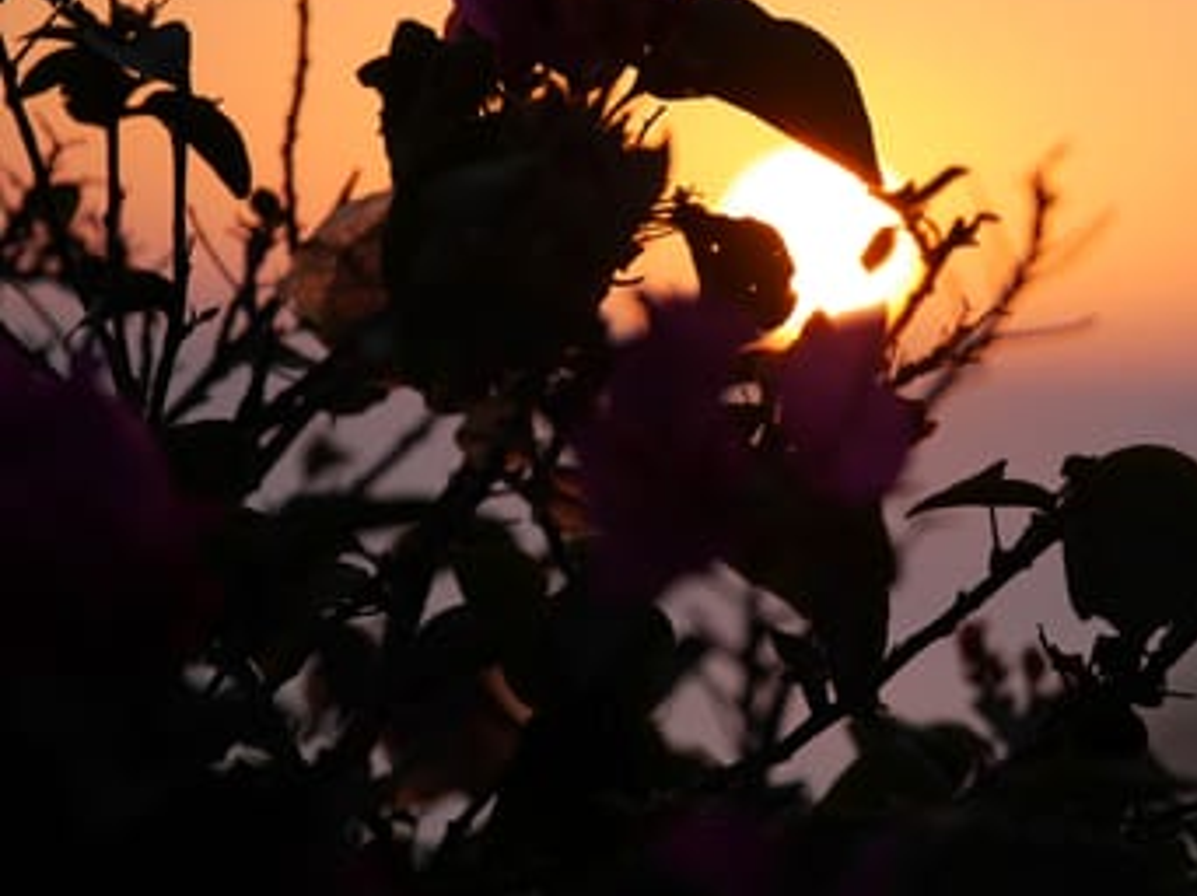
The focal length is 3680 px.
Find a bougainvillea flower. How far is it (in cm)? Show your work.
Location: (666, 449)
Endpoints: (638, 596), (694, 299)
Span in pixels = √((694 - 638)² + (596 - 299)²) = 302 px
Real span ≈ 4.5 cm
Distance = focal length · real span / span in pixels = 3680 · 4.5 / 302 = 54.8 cm
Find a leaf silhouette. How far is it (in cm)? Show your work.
Location: (764, 75)
Endpoints: (673, 22), (873, 134)
Span in pixels = √((873 - 673)² + (134 - 22)²) = 229 px
Real span ≈ 3.9 cm
Distance = focal length · real span / span in pixels = 3680 · 3.9 / 229 = 62.7 cm
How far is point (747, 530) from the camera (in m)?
0.550
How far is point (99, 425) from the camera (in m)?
0.534
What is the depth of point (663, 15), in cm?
62.1
